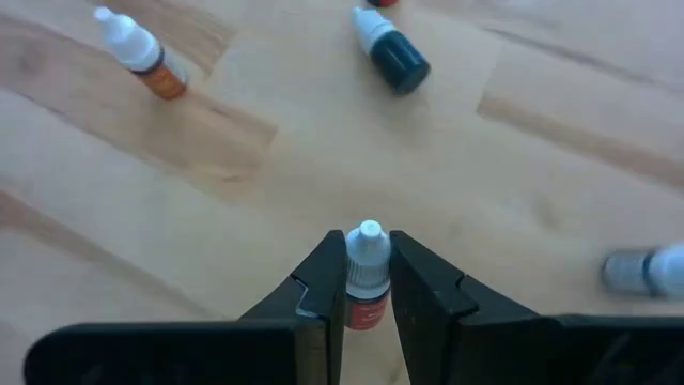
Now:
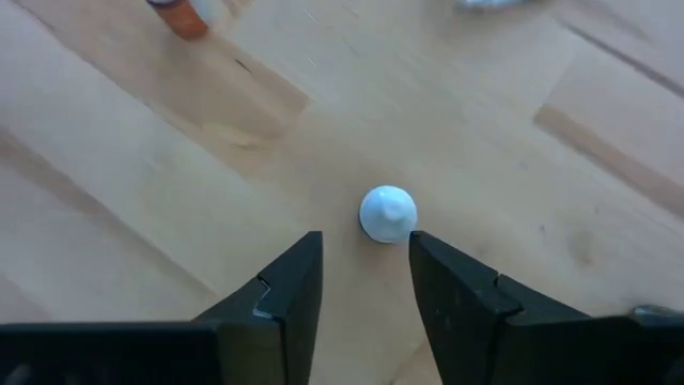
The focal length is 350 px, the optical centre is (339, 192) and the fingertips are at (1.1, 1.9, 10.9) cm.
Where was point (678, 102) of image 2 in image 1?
[596, 72]
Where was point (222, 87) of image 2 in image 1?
[204, 132]
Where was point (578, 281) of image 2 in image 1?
[549, 242]
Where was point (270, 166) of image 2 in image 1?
[253, 191]
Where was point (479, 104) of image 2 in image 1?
[427, 107]
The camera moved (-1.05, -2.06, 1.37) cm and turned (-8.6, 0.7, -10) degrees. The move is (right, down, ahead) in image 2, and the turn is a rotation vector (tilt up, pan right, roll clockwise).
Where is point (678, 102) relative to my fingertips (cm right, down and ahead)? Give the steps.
Same point in image 1: (596, 72)
Lens distortion: small
Without the rotation = (596, 72) rotated by (8.6, -0.7, 10) degrees = (626, 61)
Disparity in x = 626 - 678 = -52 px
Pixels from centre = 626 - 339 = 287 px
Depth = (focal length × move right - pixels from centre × move ahead) / disparity = (350 × (-1.05) - 287 × 1.37) / (-52) = (-367.5 - 393.19) / (-52) = -760.69 / (-52) = 14.6 cm
Right of the camera ≈ 14.3 cm
Down from the camera ≈ -3.8 cm
From the fingertips = (right, down, depth) - fingertips = (14.3, -3.8, 14.6) - (1.1, 1.9, 10.9) = (13.2, -5.7, 3.7) cm
Is that point where the fingertips would close? no
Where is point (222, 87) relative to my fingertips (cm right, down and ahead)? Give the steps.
Same point in image 1: (204, 132)
Lens distortion: small
Without the rotation = (204, 132) rotated by (8.6, -0.7, 10) degrees = (211, 51)
Disparity in y = 51 - 87 = -36 px
Pixels from centre = 51 - 192 = -141 px
Depth = (focal length × move down - pixels from centre × move ahead) / disparity = (350 × (-2.06) - (-141) × 1.37) / (-36) = (-721 - (-193.17)) / (-36) = -527.83 / (-36) = 14.7 cm
Right of the camera = (x - centre x) × depth / focal length = (222 - 339) × 14.7 / 350 = -4.9 cm
Down from the camera = (y - centre y) × depth / focal length = (87 - 192) × 14.7 / 350 = -4.4 cm
From the fingertips = (right, down, depth) - fingertips = (-4.9, -4.4, 14.7) - (1.1, 1.9, 10.9) = (-6.0, -6.3, 3.8) cm
Is that point where the fingertips would close? no
